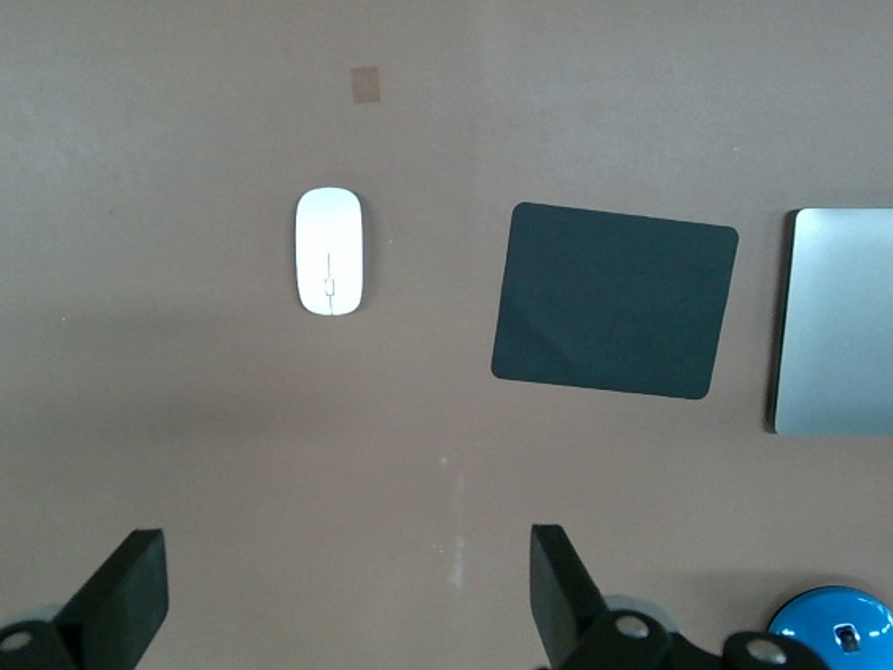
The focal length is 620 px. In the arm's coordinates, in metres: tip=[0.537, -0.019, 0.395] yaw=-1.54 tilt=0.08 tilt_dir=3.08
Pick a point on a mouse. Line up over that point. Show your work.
Mouse: at (330, 218)
Spot straight below the gripper: (382, 297)
Error right in the image: about -0.043 m
Error up in the image: about 0.072 m
Image right, in the arm's axes = (cos(yaw), sin(yaw)) = (cos(-1.54), sin(-1.54)) = (0.031, -1.000)
Image up, in the arm's axes = (-sin(yaw), cos(yaw)) = (1.000, 0.031)
Move = error right * image right + error up * image up = -0.043 * (0.031, -1.000) + 0.072 * (1.000, 0.031) = (0.071, 0.045) m
Target = tip + move = (0.537, -0.019) + (0.071, 0.045) = (0.608, 0.026) m
Distance to move = sqrt(0.071^2 + 0.045^2) = 0.084 m
Lined up already (within 0.02 m)? 0.084 >= 0.02, so no
